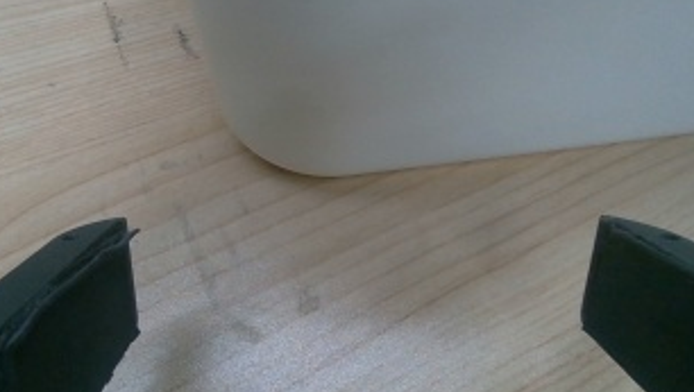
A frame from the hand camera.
Comparing the spot at pixel <459, 245> with the spot at pixel <608, 266>, the object at greater depth is the spot at pixel <459, 245>.
The spot at pixel <663, 320> and the spot at pixel <459, 245> are 0.056 m apart.
Along the camera's viewing axis, the spot at pixel <445, 232> is 0.135 m out.
The camera sees the spot at pixel <561, 375> at a depth of 0.117 m.
